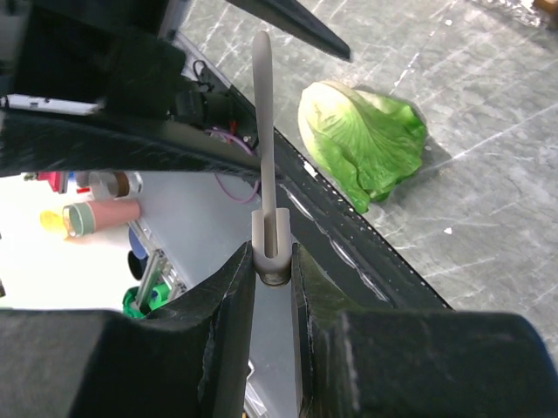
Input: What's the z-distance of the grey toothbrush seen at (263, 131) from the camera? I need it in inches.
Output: The grey toothbrush seen at (263, 131) sits about 6.7 in away.
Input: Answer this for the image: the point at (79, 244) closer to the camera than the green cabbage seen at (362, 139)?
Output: No
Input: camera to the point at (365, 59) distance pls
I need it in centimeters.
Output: It's about 46.0 cm away.
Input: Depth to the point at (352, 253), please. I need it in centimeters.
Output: Estimated at 52.4 cm.
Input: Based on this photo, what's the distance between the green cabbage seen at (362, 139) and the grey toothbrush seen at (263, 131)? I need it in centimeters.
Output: Roughly 24.9 cm in a straight line.
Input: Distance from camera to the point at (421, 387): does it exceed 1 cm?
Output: Yes
